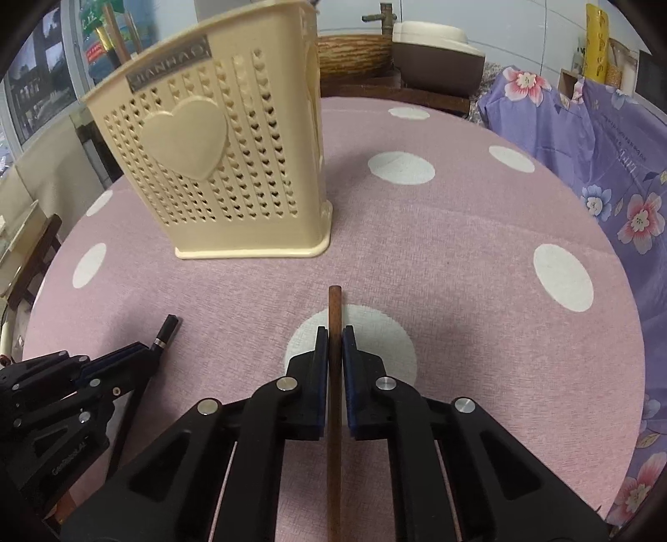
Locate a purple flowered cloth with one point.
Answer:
(604, 158)

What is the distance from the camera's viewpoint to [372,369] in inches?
3.52

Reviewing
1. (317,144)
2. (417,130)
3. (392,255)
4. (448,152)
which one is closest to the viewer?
(317,144)

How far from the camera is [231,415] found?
0.066 m

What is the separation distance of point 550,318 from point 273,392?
0.583 feet

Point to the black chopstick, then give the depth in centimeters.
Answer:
[166,329], 13.8 centimeters

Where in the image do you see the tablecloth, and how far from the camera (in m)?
(458, 233), 0.182 m

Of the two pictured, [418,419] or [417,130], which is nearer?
[418,419]

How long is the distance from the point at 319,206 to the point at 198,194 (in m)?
0.077

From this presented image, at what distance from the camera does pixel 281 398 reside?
70mm

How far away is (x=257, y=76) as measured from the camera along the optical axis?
0.269 ft

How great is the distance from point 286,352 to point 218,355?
4.3 centimetres

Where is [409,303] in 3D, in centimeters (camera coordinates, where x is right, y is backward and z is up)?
(4.5, -14.9, -2.1)

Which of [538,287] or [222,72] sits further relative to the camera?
[538,287]

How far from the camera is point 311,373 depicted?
83 mm

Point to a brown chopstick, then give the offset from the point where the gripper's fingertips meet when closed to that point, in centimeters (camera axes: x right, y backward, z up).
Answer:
(334,304), offset (-0.1, -1.5, 1.7)

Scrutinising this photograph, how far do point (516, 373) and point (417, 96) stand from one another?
0.623m

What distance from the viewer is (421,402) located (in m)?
0.068

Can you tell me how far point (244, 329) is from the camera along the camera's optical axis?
0.147 m

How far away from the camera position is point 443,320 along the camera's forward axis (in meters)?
0.140

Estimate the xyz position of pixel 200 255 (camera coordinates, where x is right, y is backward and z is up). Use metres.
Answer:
(-0.105, -0.183, 0.011)
